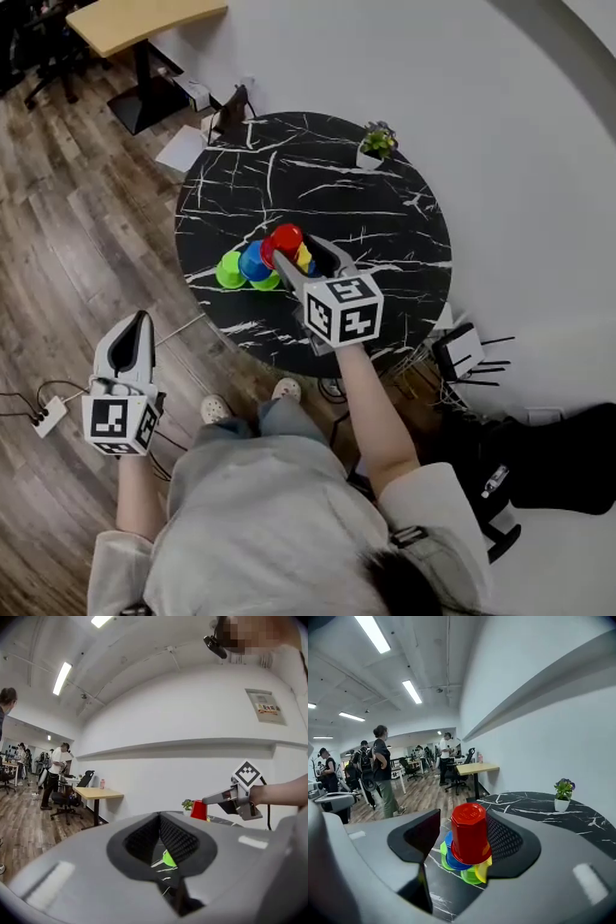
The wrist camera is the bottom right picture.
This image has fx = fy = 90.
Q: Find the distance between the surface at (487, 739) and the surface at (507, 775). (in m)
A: 0.84
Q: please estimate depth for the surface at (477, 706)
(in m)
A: 1.40
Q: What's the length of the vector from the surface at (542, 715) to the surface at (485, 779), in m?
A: 1.65
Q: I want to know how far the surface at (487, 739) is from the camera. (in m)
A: 1.64
